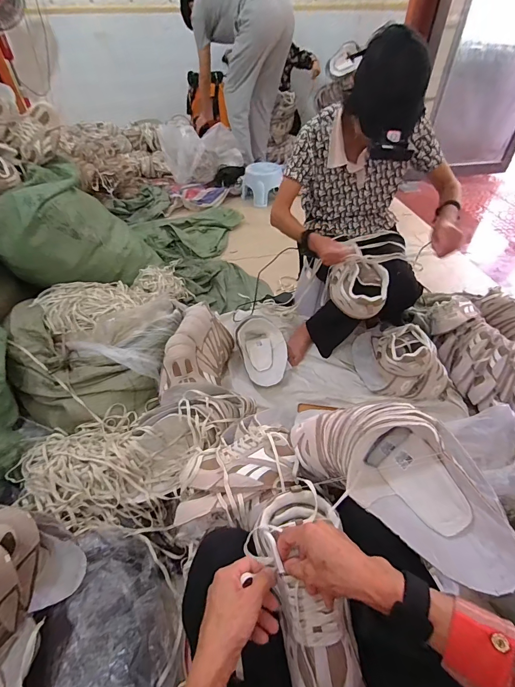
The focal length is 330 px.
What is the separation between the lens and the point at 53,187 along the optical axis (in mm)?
1154

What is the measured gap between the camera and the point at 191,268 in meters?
1.641

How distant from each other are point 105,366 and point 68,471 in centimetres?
32.9

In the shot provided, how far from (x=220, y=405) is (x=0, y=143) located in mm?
1165

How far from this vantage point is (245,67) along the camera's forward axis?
2186mm

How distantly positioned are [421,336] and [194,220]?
1.497 meters

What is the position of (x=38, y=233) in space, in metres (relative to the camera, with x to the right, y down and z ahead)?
(-0.716, -0.359, 1.092)

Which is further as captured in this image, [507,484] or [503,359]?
[503,359]

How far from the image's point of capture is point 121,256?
52.95 inches

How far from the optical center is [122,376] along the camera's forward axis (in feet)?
3.308

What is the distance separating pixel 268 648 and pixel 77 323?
40.77 inches

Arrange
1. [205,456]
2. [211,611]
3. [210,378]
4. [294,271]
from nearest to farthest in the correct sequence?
[211,611] < [205,456] < [210,378] < [294,271]

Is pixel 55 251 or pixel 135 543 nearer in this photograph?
pixel 135 543

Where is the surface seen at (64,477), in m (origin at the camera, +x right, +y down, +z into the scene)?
(-0.464, 0.321, 0.790)

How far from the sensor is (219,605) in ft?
1.140

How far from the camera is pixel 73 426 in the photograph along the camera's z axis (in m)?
0.979

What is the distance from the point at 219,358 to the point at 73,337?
1.620 ft

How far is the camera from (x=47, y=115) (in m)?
1.201

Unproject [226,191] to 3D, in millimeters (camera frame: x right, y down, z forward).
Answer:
(-220, -1071, 2345)

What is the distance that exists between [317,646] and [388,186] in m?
1.143

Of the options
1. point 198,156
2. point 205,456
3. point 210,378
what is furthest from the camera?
point 198,156

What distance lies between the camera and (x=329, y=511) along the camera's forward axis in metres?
0.483

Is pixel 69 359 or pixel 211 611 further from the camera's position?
pixel 69 359
